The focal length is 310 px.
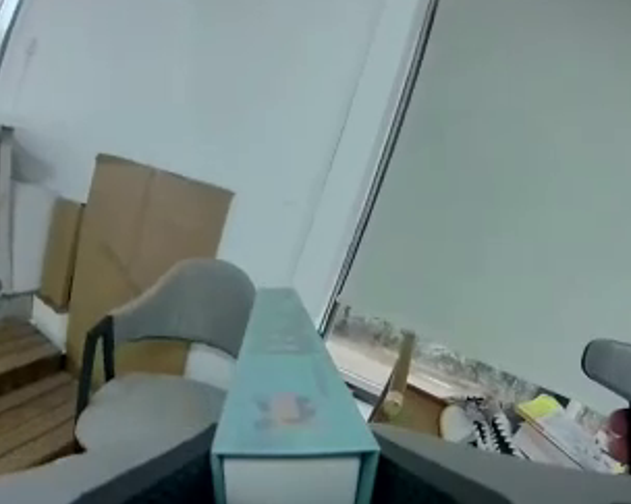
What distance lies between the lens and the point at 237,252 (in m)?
0.94

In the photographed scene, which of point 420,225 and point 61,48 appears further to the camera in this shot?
point 61,48

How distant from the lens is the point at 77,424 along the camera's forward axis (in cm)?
52.9

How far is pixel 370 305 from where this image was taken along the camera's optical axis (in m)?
1.05

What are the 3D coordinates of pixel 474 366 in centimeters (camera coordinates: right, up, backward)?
(57.3, -39.8, -102.6)

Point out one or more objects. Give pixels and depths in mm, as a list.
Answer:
- book [287, 463]: 71 mm

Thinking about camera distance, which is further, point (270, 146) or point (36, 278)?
point (36, 278)

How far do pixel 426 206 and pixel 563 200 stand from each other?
0.45 meters

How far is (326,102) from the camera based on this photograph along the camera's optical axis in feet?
2.77

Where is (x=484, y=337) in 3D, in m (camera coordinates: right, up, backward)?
(0.563, -0.273, -0.960)

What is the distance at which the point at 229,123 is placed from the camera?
92.5 cm

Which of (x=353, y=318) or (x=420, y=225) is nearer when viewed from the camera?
(x=420, y=225)

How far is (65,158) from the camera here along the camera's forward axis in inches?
44.87

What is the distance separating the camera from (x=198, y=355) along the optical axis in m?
0.99

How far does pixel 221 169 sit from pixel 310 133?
30.0cm

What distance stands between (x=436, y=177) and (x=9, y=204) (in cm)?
163.0

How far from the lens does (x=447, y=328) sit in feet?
3.25

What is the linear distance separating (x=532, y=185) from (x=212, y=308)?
1.07 m
